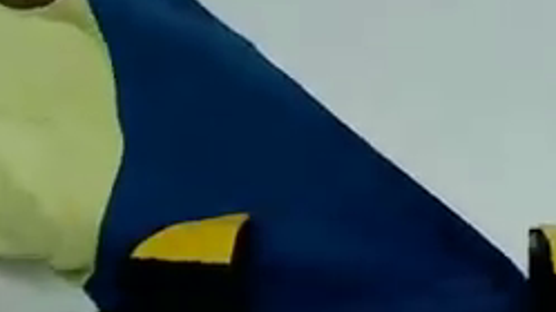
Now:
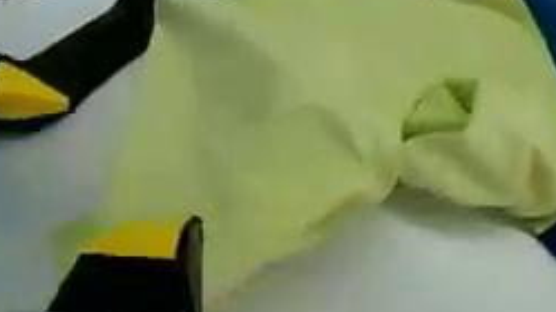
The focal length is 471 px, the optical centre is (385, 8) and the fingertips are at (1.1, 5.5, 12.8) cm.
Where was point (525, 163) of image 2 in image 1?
[24, 207]
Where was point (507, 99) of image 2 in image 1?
[9, 134]
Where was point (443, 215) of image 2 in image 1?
[8, 265]
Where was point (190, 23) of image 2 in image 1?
out of view
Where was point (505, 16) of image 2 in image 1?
[78, 30]
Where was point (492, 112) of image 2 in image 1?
out of view
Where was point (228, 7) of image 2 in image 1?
out of view
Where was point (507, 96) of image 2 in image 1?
[11, 131]
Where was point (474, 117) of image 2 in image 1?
out of view
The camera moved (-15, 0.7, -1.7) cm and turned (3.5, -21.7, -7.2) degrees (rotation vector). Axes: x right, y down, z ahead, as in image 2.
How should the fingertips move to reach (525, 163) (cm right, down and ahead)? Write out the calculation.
Same point in image 1: (24, 207)
Lens distortion: too large to triangulate
Depth: about 18.6 cm
Right of the camera: about 6.0 cm
Down from the camera: about 6.6 cm
From the fingertips = (right, down, depth) - fingertips = (6.0, 6.6, 18.6) - (1.1, 5.5, 12.8) = (4.9, 1.1, 5.8) cm
Between the fingers? no
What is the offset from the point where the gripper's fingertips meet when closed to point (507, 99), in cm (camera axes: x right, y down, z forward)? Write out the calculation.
Same point in image 1: (9, 134)
Lens distortion: too large to triangulate
Depth: about 20.1 cm
Right of the camera: about 5.4 cm
Down from the camera: about 4.0 cm
From the fingertips = (right, down, depth) - fingertips = (5.4, 4.0, 20.1) - (1.1, 5.5, 12.8) = (4.3, -1.5, 7.3) cm
Between the fingers? no
